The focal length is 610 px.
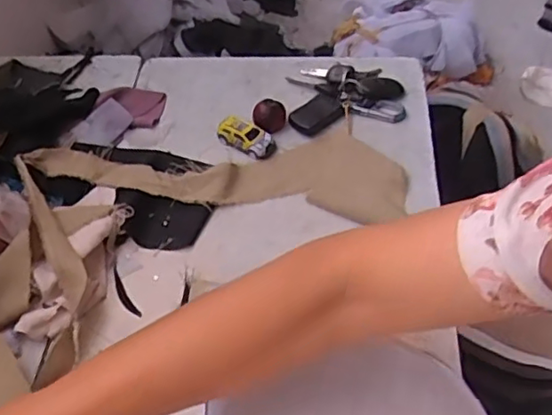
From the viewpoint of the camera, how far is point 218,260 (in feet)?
1.842

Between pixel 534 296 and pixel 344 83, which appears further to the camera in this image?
pixel 344 83

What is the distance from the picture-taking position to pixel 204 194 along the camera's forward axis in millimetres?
594

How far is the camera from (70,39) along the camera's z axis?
1.343m

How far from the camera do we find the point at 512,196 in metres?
0.300

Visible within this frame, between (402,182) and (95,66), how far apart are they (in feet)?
1.336

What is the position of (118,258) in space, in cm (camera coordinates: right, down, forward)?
(-14.8, 4.7, 56.8)

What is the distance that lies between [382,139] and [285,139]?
0.334 feet

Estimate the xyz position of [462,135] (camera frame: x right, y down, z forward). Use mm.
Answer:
(315, -123, 1046)

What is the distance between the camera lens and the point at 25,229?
1.729ft

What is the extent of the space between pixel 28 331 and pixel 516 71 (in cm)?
114.6

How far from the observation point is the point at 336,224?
585 millimetres

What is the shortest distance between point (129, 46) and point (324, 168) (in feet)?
2.956

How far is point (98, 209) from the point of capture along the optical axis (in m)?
0.570

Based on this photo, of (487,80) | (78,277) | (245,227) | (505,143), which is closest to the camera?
(78,277)

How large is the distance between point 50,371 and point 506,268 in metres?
0.357

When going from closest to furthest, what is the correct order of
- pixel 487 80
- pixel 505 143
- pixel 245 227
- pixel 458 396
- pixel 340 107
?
pixel 458 396, pixel 245 227, pixel 340 107, pixel 505 143, pixel 487 80

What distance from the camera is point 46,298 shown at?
1.722 feet

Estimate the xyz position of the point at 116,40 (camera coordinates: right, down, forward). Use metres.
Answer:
(-0.360, -0.377, 1.340)

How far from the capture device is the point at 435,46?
125.7 centimetres

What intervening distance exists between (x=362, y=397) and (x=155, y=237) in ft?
0.871

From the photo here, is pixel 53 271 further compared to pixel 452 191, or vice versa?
pixel 452 191

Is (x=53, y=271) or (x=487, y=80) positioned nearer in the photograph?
(x=53, y=271)
